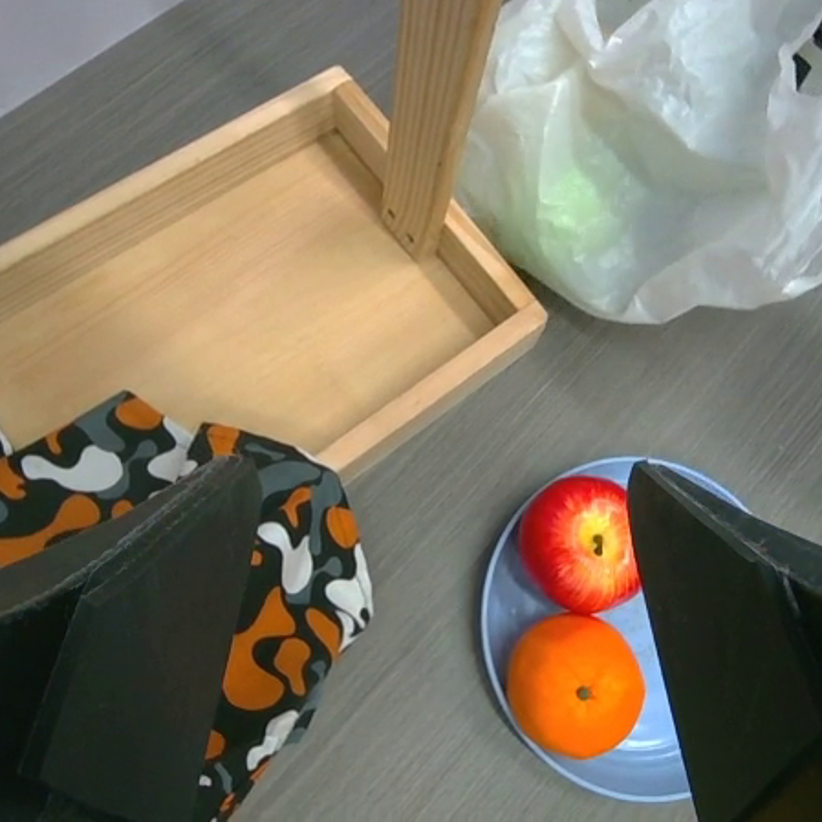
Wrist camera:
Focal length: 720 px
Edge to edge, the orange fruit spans 7.2 cm.
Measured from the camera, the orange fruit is 37.3 cm away.
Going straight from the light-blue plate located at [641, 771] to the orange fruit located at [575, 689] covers 9.5 cm.
